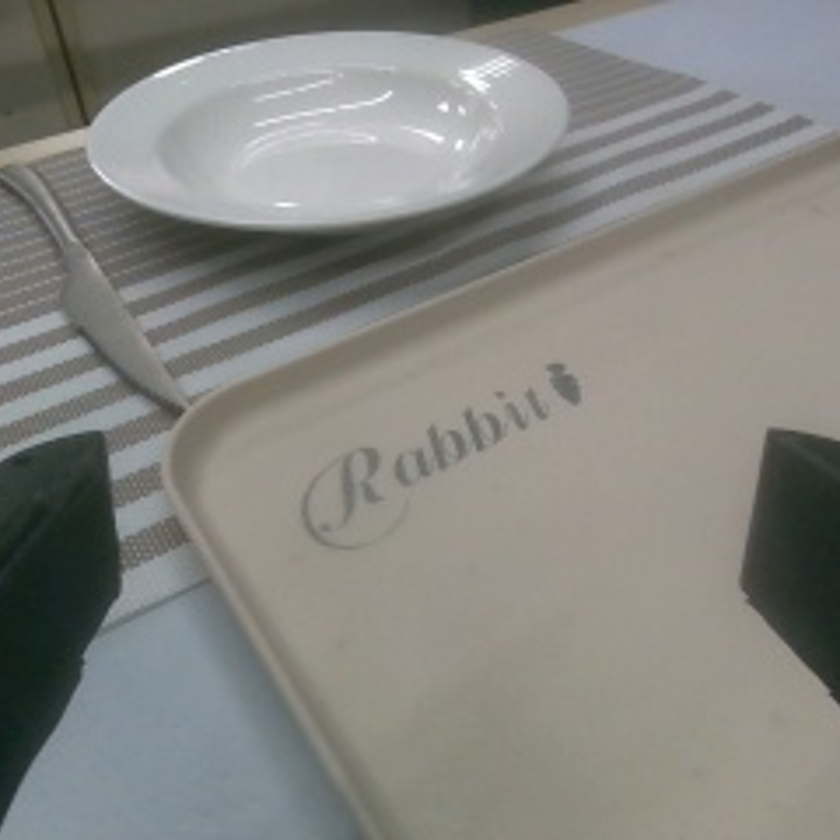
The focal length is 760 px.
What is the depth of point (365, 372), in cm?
24.8
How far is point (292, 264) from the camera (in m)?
0.306
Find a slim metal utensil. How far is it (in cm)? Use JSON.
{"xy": [92, 302], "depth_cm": 28.9}
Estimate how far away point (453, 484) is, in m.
0.214
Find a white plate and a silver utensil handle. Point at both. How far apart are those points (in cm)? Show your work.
White plate: pixel (348, 131), depth ≈ 38.5 cm
Silver utensil handle: pixel (19, 180), depth ≈ 36.5 cm
Gap in the image plane ≈ 16.1 cm
Depth gap = 38.5 − 36.5 = 2.0 cm
Distance = √(gap in the image plane² + depth gap²) = √(16.1² + 2.0²) = 16.2 cm
